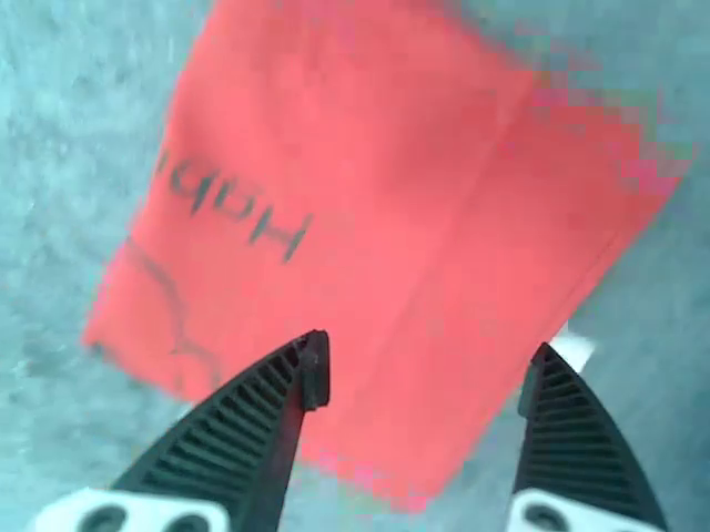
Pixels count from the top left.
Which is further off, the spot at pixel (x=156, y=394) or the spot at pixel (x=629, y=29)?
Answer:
spot at pixel (x=156, y=394)
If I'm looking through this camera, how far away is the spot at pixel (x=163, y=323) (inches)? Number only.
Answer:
8.1
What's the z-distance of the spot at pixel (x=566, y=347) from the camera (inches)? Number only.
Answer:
7.7
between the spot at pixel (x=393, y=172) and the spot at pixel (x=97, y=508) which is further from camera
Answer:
spot at pixel (x=393, y=172)
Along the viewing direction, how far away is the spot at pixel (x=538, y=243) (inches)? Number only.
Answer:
7.3
